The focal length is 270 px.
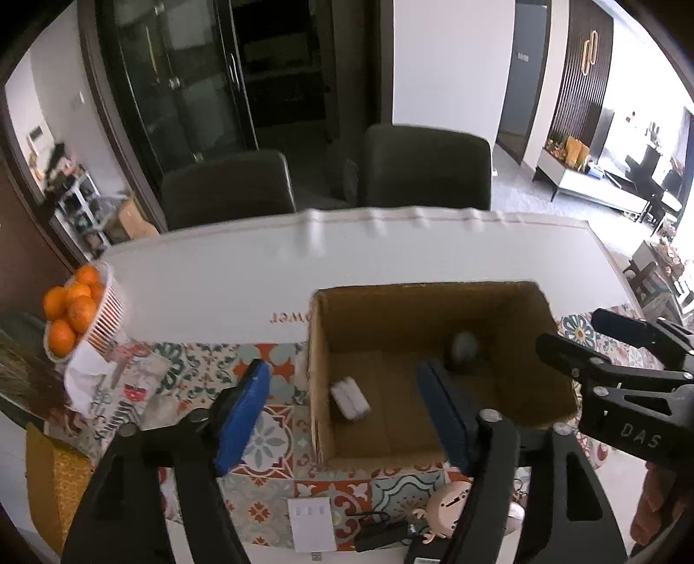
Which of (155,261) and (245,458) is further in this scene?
(155,261)

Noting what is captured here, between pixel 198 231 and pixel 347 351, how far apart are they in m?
0.464

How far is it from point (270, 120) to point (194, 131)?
188.3cm

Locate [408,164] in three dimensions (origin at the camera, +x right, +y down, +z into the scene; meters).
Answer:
(0.171, -0.348, 0.636)

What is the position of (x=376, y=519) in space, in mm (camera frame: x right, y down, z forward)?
(39, 269, 234)

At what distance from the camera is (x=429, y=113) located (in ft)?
3.403

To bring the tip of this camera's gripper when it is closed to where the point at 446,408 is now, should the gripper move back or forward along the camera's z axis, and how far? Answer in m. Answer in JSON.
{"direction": "back", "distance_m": 0.045}

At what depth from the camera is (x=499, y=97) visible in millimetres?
908

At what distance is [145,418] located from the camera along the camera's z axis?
12.00 inches

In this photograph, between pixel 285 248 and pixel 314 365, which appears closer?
pixel 314 365

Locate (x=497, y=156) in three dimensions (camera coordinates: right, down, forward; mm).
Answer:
(1723, -1559, 2343)

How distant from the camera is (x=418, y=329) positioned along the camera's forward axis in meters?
0.307

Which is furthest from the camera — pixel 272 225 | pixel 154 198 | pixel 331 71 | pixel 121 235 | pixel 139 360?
pixel 154 198

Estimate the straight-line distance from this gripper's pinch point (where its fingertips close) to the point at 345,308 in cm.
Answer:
13.9

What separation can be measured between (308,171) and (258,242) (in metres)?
1.777

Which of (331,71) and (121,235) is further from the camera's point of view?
(121,235)

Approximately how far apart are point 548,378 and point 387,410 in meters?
0.194

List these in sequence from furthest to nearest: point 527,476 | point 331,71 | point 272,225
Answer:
point 331,71
point 272,225
point 527,476

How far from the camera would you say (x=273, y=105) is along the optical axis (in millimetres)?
2462

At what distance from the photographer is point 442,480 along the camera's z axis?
0.842 feet

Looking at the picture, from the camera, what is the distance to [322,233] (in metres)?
0.514

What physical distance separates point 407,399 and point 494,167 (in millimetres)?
2754

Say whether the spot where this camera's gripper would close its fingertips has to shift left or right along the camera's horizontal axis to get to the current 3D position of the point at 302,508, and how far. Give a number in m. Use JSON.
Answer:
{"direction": "left", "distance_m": 0.048}

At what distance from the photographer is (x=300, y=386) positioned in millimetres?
343

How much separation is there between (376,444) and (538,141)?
2.971 metres

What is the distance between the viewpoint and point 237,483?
26.2 centimetres

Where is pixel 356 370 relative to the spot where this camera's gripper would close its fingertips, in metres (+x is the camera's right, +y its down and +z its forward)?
(0.017, 0.063, 0.206)
